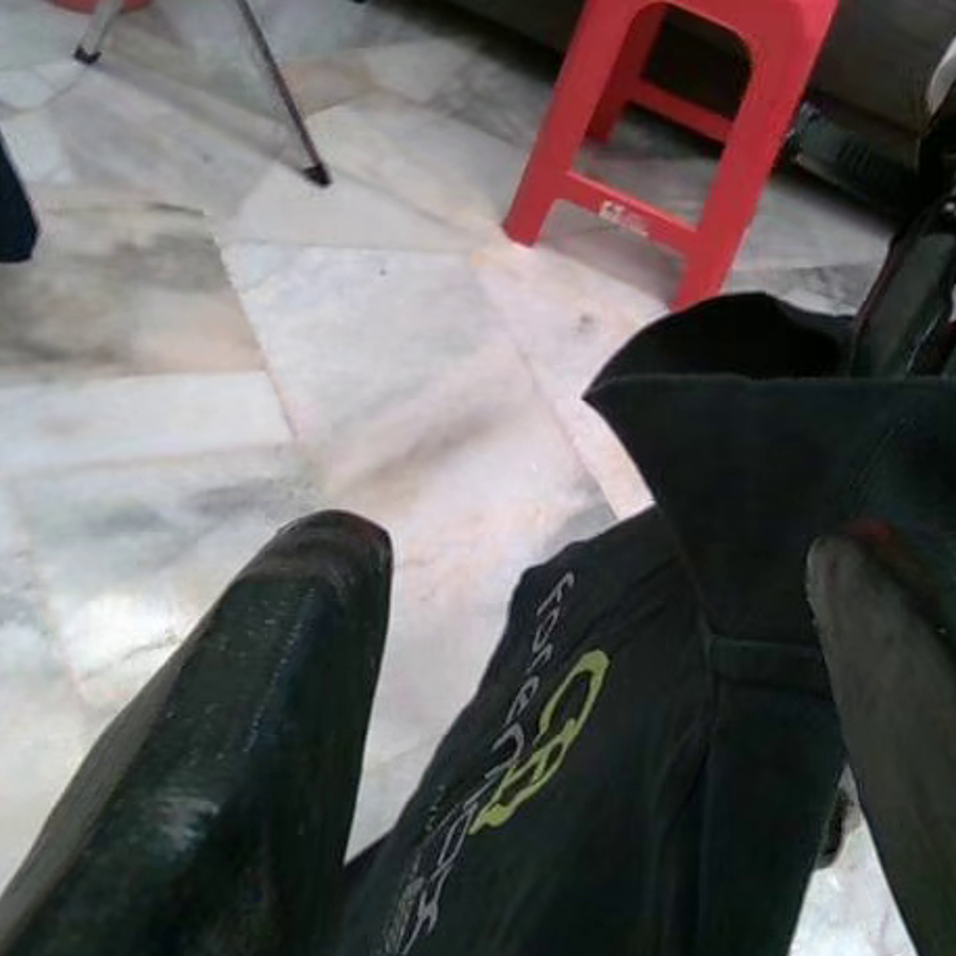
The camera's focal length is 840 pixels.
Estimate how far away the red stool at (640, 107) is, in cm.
104.0
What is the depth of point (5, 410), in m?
0.901
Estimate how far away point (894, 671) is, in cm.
7.8
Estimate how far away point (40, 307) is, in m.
0.980
